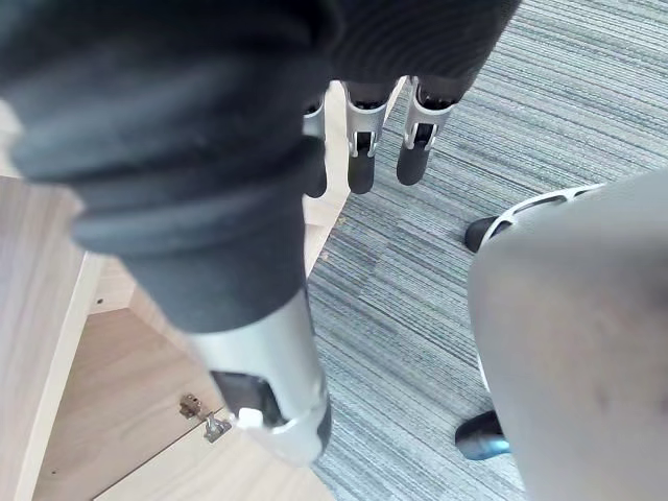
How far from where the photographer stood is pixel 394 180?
60.9cm

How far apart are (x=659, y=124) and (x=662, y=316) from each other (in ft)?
1.850

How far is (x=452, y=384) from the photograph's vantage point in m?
0.588

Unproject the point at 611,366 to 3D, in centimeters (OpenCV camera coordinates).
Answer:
(11.8, 4.3, 12.8)

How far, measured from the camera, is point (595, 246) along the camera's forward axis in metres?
0.142

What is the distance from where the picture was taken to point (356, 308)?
64.8 cm

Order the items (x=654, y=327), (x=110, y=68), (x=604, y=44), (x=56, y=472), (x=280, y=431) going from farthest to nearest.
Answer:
1. (x=604, y=44)
2. (x=56, y=472)
3. (x=654, y=327)
4. (x=280, y=431)
5. (x=110, y=68)

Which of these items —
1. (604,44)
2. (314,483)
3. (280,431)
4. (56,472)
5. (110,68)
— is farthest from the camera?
(314,483)

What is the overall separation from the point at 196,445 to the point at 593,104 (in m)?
0.847

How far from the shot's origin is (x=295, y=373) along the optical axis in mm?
70

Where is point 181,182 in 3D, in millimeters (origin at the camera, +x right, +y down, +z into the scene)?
(-20, -11, 45)

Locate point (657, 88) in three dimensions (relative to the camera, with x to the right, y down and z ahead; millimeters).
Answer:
(509, -266, 465)

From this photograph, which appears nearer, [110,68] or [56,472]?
[110,68]

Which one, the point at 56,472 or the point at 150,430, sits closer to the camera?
the point at 56,472

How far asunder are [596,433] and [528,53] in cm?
61.6

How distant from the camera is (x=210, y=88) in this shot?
4.0 cm

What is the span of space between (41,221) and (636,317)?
38.2 cm

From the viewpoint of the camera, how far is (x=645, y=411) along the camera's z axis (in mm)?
117

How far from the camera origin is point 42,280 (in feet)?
0.854

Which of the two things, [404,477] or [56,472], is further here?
[404,477]

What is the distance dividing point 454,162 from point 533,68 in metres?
0.187

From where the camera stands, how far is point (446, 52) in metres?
0.068

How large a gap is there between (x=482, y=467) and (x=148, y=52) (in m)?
0.739
